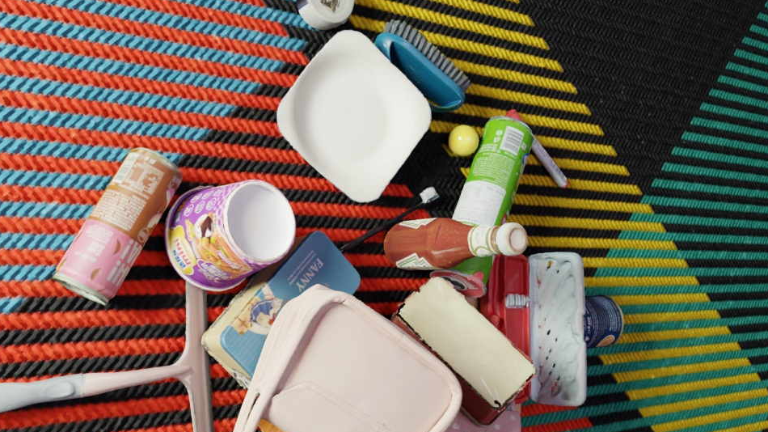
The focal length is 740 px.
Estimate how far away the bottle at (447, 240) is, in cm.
84.3
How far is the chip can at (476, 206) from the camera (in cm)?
95.4
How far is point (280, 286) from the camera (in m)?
0.767
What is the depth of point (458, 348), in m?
0.834
